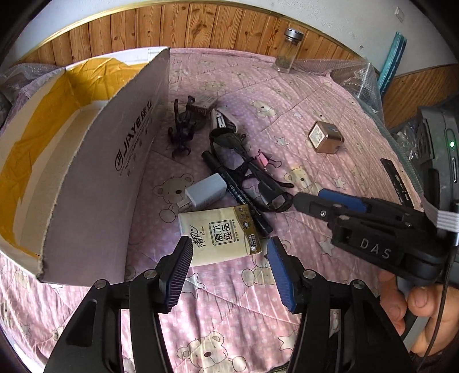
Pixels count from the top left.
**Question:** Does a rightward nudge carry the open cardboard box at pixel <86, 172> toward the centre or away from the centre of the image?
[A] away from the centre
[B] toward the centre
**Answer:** B

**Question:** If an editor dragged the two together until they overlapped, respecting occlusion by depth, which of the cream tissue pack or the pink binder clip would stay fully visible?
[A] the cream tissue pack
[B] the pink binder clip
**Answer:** A

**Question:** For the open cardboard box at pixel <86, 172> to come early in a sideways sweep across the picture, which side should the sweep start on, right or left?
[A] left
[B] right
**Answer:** A

